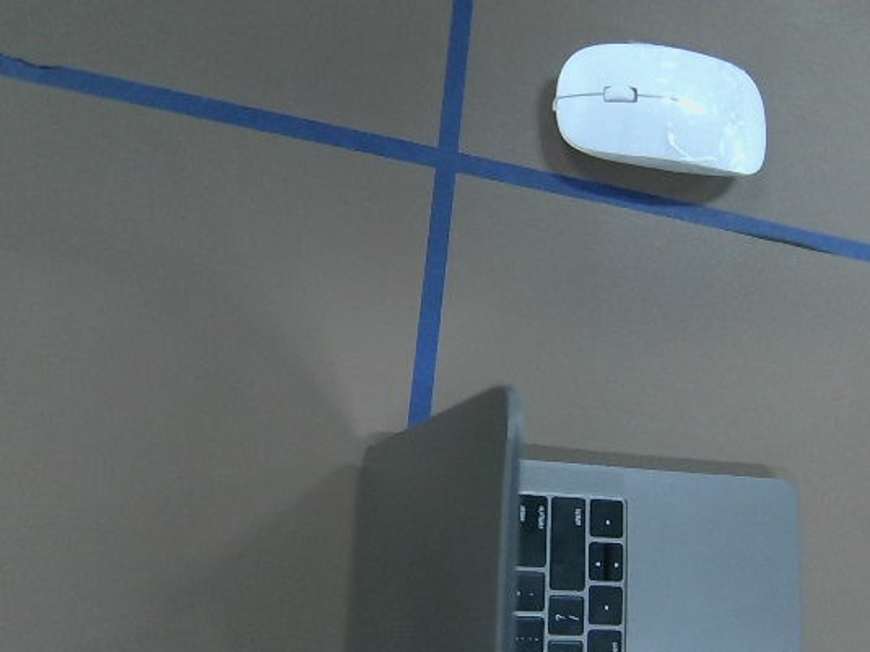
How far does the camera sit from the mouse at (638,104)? Around 355 mm.
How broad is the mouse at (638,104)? About 60 mm, judging by the image.
